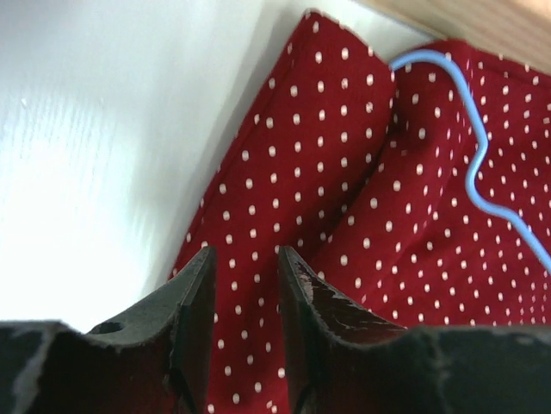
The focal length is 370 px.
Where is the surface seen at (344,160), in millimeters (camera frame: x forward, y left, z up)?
(185, -33, 22)

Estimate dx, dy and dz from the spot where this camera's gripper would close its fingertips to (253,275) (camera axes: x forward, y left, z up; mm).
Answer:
(31, -1, -14)

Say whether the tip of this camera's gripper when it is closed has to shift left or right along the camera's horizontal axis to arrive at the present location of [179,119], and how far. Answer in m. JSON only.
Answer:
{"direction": "left", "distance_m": 0.033}

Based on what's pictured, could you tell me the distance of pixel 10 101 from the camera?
0.144 metres

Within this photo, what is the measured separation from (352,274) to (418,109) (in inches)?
3.39

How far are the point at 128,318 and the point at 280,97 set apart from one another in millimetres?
123

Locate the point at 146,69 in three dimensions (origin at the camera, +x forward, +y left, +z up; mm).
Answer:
(161, 57, 61)

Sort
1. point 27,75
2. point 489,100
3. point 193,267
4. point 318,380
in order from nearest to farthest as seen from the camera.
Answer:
point 318,380 → point 193,267 → point 27,75 → point 489,100

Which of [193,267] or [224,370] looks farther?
[224,370]

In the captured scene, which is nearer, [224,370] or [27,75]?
[27,75]

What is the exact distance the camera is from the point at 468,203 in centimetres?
21.9

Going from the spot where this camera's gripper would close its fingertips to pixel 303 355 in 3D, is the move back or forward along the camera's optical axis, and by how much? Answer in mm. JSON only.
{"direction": "back", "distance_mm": 67}

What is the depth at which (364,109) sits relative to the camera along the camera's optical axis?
0.596 feet

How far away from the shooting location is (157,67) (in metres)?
0.162

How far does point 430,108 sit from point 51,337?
186 millimetres

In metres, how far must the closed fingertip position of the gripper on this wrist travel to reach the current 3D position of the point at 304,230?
0.045

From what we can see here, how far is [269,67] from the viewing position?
0.180m

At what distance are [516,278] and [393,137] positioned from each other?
0.132 m

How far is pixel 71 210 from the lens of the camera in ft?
0.522

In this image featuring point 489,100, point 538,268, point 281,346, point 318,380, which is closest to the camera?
point 318,380

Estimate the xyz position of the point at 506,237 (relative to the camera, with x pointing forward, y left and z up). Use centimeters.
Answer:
(23.2, -13.9, -1.9)

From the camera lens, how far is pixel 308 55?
0.557 feet

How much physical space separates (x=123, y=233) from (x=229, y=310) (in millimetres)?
62

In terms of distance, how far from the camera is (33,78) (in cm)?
14.6

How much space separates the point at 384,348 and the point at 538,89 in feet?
0.781

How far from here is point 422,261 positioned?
21.8 centimetres

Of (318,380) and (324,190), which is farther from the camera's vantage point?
(324,190)
